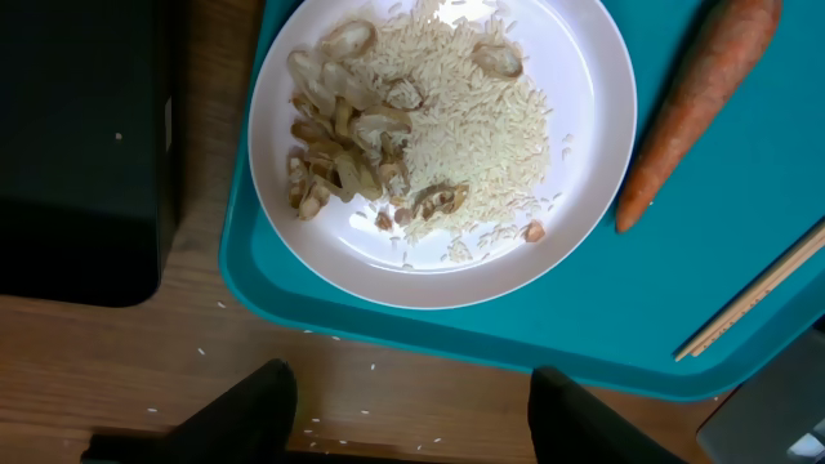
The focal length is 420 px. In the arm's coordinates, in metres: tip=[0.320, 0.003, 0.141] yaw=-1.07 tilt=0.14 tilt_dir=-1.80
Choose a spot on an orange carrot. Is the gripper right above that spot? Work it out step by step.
Orange carrot: pixel (740, 25)
Where the gripper would land: (386, 169)
Offset right in the image ~ 0.154 m
Offset up in the image ~ 0.063 m
Image right, in the arm's axes = (cos(yaw), sin(yaw)) = (cos(-1.07), sin(-1.07)) = (0.480, -0.877)
Image up, in the arm's axes = (-sin(yaw), cos(yaw)) = (0.877, 0.480)
Move = offset right * image right + offset up * image up = 0.154 * (0.480, -0.877) + 0.063 * (0.877, 0.480) = (0.129, -0.105) m
Target = tip + move = (0.320, 0.003) + (0.129, -0.105) = (0.449, -0.102) m
Length of the move = sqrt(0.129**2 + (-0.105)**2) = 0.166 m
Lined up (within 0.02 m)? 0.166 >= 0.02, so no
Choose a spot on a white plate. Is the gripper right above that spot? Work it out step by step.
White plate: pixel (565, 32)
Where the gripper would land: (386, 169)
Offset right in the image ~ 0.083 m
Offset up in the image ~ 0.058 m
Image right, in the arm's axes = (cos(yaw), sin(yaw)) = (cos(-1.07), sin(-1.07)) = (0.480, -0.877)
Image up, in the arm's axes = (-sin(yaw), cos(yaw)) = (0.877, 0.480)
Move = offset right * image right + offset up * image up = 0.083 * (0.480, -0.877) + 0.058 * (0.877, 0.480) = (0.091, -0.045) m
Target = tip + move = (0.320, 0.003) + (0.091, -0.045) = (0.411, -0.042) m
Length of the move = sqrt(0.091**2 + (-0.045)**2) = 0.102 m
Lined up (within 0.02 m)? 0.102 >= 0.02, so no
